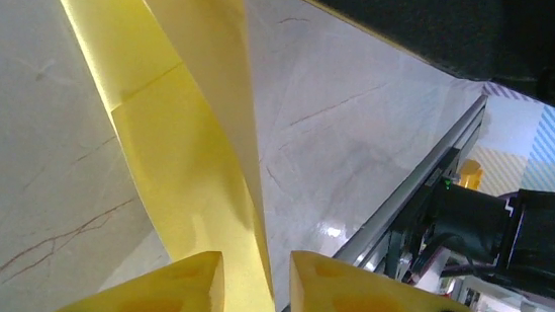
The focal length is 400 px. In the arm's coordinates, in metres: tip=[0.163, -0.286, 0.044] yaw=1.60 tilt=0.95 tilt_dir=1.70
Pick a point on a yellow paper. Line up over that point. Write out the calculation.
Yellow paper: pixel (154, 3)
Where the gripper would land: (180, 234)
Offset right in the picture ≈ -0.001 m
Offset up in the picture ≈ 0.060 m
Picture right, in the arm's axes = (cos(yaw), sin(yaw)) = (cos(1.60), sin(1.60)) = (-0.029, 1.000)
Picture up, in the arm's axes = (-sin(yaw), cos(yaw)) = (-1.000, -0.029)
Move = offset right × picture right + offset up × picture up = -0.001 × (-0.029, 1.000) + 0.060 × (-1.000, -0.029) = (-0.060, -0.003) m
Target = tip + move = (0.163, -0.286) + (-0.060, -0.003) = (0.103, -0.289) m
Distance to move = √((-0.060)² + (-0.003)²) = 0.060 m
Already lined up (within 0.02 m)? 0.060 ≥ 0.02, so no
